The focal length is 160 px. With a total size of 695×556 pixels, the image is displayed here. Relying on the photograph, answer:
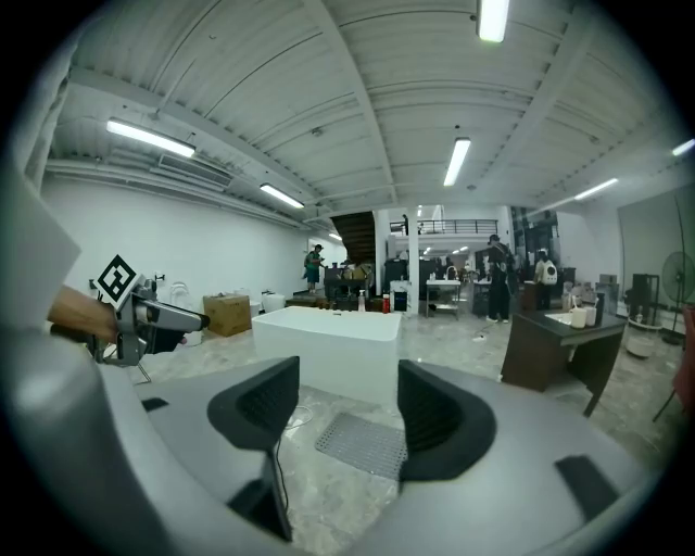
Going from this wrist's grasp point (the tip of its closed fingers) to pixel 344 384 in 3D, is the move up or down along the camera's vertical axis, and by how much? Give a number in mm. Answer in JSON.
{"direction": "down", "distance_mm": 801}

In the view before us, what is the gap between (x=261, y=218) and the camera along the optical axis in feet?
12.451

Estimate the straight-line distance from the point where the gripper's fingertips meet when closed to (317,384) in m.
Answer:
1.507

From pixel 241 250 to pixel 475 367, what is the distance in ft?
15.454

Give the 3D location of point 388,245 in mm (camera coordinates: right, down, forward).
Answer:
(1257, -1123, 5283)

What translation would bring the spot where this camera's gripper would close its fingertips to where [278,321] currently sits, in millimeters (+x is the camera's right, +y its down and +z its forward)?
(-711, 369, 1430)

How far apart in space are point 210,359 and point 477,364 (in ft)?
10.485

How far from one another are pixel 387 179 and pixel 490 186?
2.417 m

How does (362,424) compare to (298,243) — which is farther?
(298,243)

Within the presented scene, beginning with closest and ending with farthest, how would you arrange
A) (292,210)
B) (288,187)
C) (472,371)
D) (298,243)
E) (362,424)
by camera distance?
(362,424), (472,371), (288,187), (292,210), (298,243)

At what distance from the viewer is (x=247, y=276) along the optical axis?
3584 millimetres

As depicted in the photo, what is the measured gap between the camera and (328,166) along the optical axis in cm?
252.2

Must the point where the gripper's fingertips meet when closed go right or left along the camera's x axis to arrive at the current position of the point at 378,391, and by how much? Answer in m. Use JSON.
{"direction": "right", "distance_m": 0.222}

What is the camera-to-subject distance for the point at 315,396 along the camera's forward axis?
120.5cm

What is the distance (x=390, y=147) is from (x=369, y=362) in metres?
2.749

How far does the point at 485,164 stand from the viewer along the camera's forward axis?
199.7 cm

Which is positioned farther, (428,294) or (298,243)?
(298,243)

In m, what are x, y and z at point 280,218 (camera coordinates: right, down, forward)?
(-1.861, -1.636, 4.042)

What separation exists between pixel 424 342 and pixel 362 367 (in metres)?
1.452

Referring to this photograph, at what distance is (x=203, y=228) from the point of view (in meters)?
2.551

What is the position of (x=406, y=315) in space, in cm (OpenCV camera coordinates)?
(120.8, 76.4, 336.5)

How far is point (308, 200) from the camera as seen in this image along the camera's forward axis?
3590 millimetres

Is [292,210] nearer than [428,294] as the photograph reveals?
No

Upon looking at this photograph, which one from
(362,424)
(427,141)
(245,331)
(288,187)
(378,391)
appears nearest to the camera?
(362,424)

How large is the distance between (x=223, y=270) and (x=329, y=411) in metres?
3.465

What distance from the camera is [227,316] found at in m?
2.349

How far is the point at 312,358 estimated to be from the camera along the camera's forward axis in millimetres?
1286
